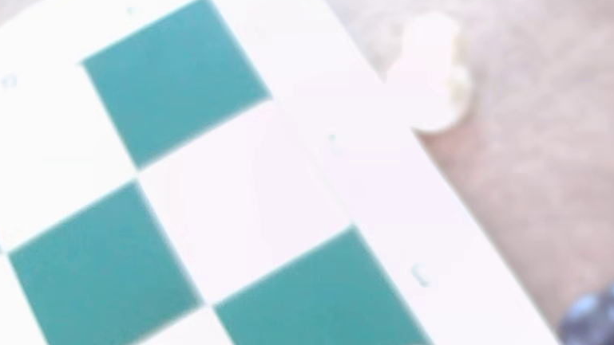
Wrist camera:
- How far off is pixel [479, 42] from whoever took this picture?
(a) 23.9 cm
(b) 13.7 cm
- a
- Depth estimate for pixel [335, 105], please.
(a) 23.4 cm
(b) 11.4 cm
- a
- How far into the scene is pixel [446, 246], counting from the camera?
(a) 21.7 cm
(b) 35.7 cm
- a
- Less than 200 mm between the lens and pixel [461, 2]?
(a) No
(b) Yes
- a
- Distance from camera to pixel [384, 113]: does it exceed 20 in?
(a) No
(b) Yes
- a
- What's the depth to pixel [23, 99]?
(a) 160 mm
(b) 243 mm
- b
